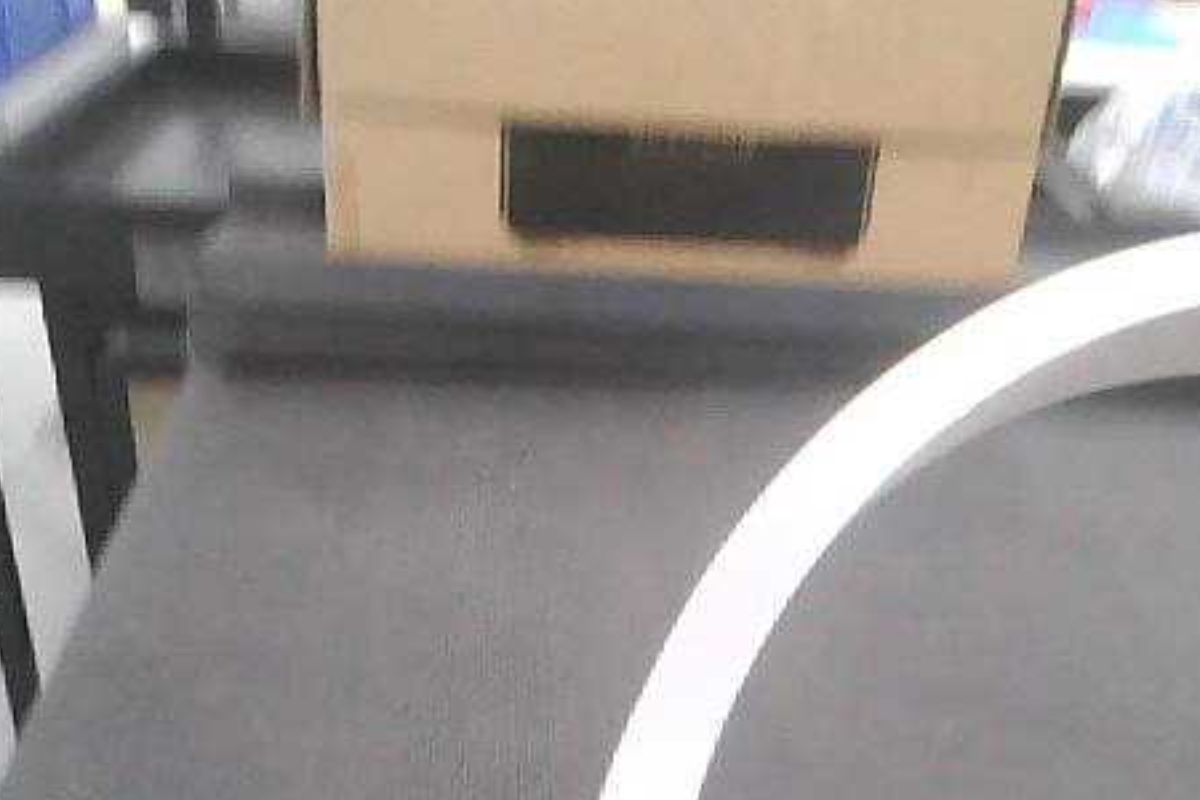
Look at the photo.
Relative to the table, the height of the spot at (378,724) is 0.0 cm.
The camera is 40.4 cm above the table.
